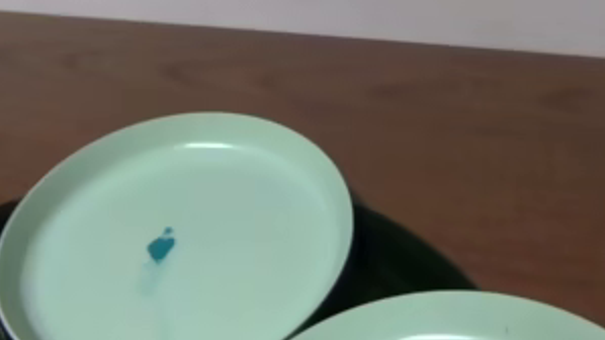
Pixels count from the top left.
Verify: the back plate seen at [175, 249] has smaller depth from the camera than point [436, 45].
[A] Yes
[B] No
A
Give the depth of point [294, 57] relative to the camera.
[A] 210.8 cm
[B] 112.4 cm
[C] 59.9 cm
C
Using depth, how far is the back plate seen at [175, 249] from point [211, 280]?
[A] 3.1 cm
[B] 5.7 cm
A
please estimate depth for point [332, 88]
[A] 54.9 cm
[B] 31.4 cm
A
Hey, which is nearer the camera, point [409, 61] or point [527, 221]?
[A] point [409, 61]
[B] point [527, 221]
B
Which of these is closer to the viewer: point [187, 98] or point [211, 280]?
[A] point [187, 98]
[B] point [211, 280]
B
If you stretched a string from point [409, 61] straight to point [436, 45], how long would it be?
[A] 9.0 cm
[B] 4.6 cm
B
